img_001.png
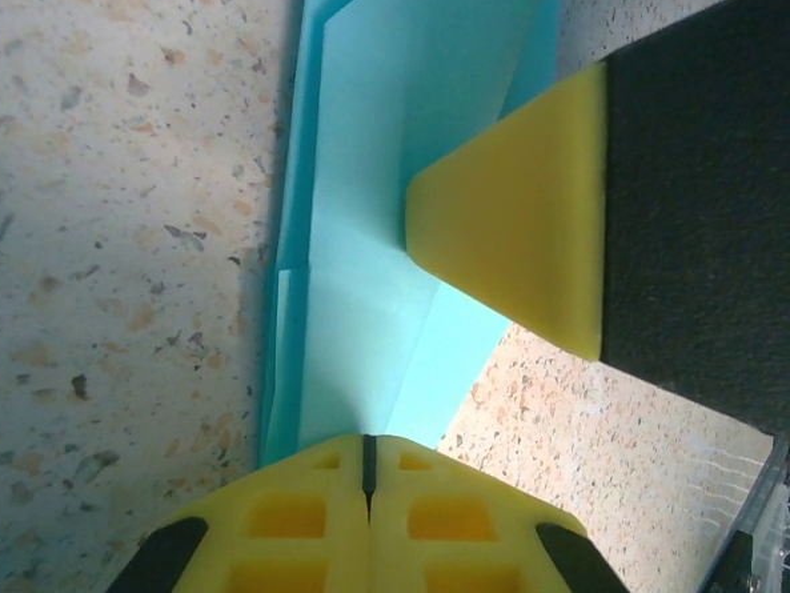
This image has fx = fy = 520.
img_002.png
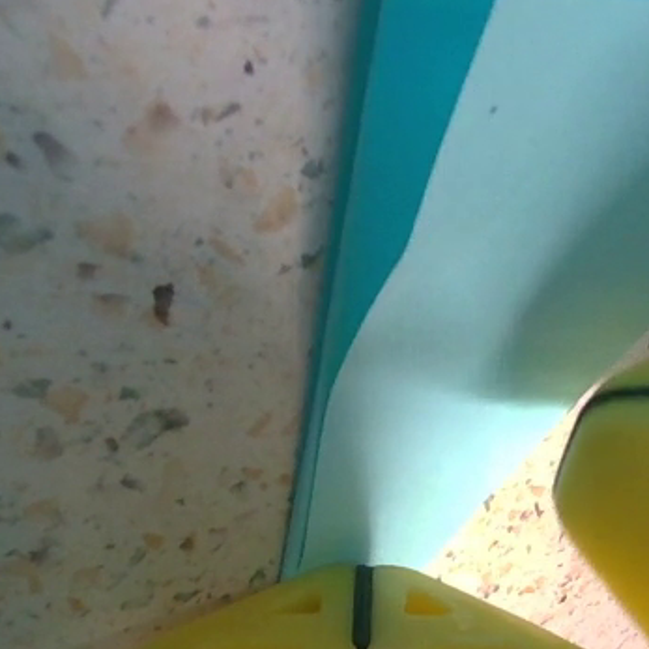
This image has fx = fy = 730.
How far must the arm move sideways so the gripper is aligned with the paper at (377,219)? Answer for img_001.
1 millimetre to the right
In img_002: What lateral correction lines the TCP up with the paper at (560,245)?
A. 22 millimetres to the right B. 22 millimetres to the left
A.
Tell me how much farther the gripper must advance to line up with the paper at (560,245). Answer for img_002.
12 millimetres
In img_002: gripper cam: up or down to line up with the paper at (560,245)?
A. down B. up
B.
